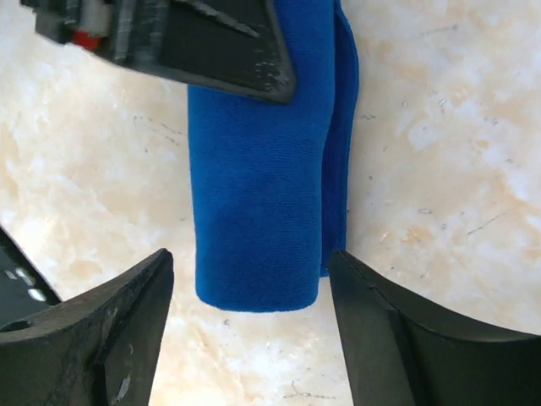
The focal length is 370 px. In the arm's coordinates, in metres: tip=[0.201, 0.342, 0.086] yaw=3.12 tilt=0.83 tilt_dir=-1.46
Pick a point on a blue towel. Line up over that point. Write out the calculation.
Blue towel: pixel (269, 151)
Spot straight below the gripper: (259, 249)
Error right in the image ≈ 0.004 m
Error up in the image ≈ 0.044 m
Image right, in the arm's axes = (cos(yaw), sin(yaw)) = (cos(3.12), sin(3.12)) = (-1.000, 0.022)
Image up, in the arm's axes = (-sin(yaw), cos(yaw)) = (-0.022, -1.000)
Move = error right × image right + error up × image up = 0.004 × (-1.000, 0.022) + 0.044 × (-0.022, -1.000) = (-0.005, -0.044) m
Goal = tip + move = (0.201, 0.342) + (-0.005, -0.044) = (0.196, 0.298) m
Length of the move = √((-0.005)² + (-0.044)²) = 0.044 m
Lined up before the move (within 0.02 m)? 0.044 ≥ 0.02, so no
